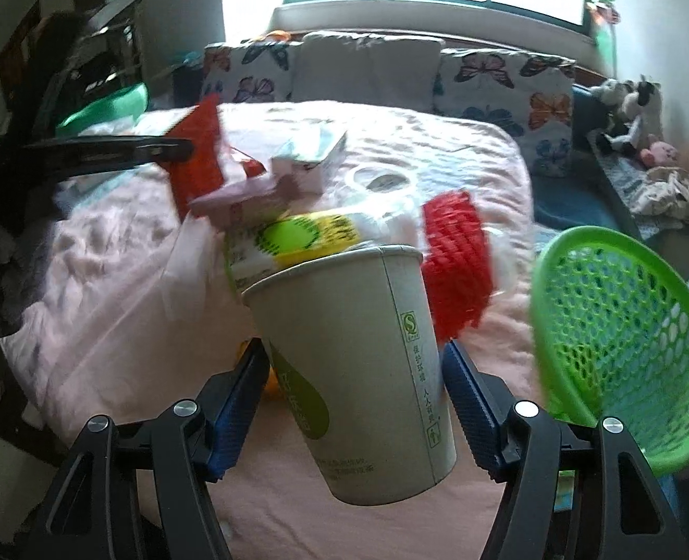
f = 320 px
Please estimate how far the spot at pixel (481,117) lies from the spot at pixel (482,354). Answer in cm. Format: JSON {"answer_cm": 107.8}
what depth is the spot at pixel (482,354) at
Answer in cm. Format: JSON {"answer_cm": 20.6}
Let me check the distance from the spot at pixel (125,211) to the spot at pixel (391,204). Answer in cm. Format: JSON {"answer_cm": 35.8}
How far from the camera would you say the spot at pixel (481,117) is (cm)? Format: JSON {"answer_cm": 97.8}
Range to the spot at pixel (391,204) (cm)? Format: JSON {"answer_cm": 27.5}
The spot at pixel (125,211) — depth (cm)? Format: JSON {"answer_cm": 36.3}
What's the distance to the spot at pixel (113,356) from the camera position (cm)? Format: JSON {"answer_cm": 21.0}
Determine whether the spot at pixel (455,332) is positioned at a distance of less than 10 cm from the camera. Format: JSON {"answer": false}
